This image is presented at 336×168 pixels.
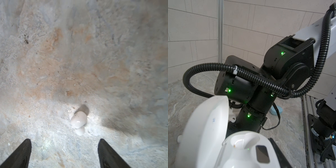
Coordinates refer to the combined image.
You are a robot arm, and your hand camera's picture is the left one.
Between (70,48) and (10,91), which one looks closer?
(70,48)

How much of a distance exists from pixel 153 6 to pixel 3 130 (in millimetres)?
285

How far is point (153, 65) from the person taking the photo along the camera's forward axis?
0.310 feet

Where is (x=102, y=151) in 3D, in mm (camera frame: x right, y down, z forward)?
(15, 54, 83)

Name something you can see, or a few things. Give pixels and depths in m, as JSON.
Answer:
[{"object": "marble table", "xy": [35, 58], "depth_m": 0.116}, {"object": "white earbud", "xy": [78, 121], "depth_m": 0.113}]

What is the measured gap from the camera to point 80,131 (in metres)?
0.125

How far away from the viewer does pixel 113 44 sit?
9.6cm

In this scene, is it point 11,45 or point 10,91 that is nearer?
point 11,45

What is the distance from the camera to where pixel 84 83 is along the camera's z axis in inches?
4.32

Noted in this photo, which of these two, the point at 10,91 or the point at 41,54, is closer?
the point at 41,54

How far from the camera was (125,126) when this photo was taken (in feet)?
0.362

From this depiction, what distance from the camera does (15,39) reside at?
0.382ft

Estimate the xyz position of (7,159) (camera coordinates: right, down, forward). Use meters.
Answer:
(-0.054, 0.051, 0.054)

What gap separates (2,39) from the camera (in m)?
0.121

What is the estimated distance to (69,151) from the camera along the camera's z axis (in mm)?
137

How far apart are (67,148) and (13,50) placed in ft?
0.524

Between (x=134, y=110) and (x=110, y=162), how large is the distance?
5.4 centimetres
